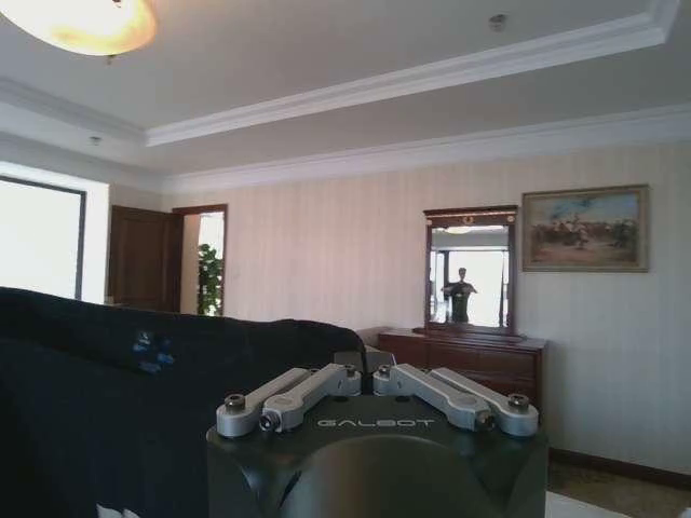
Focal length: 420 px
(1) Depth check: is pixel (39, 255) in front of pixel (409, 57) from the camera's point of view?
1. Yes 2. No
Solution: 2. No
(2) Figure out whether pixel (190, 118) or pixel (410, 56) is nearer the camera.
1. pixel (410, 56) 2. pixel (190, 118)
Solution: 1. pixel (410, 56)
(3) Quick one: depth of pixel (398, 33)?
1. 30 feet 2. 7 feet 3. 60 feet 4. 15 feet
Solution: 2. 7 feet
